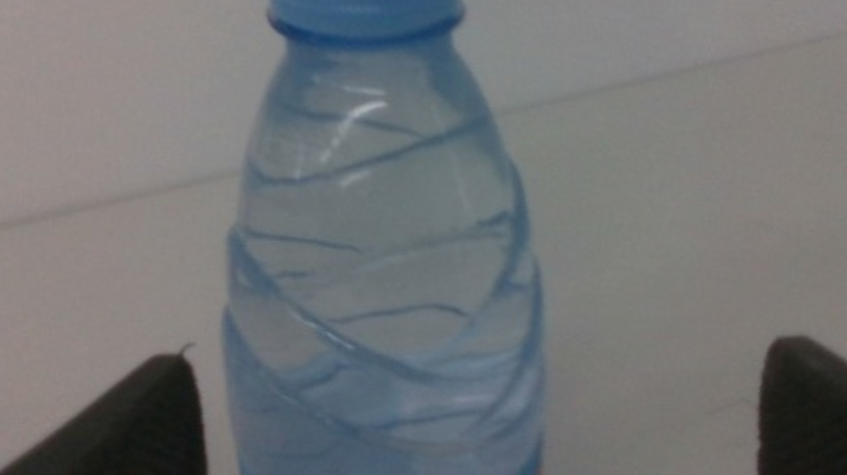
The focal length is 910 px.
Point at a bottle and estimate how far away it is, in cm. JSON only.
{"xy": [381, 320], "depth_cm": 32.0}
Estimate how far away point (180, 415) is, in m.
0.110
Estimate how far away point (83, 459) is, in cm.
8.8
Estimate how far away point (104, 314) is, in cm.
32.5
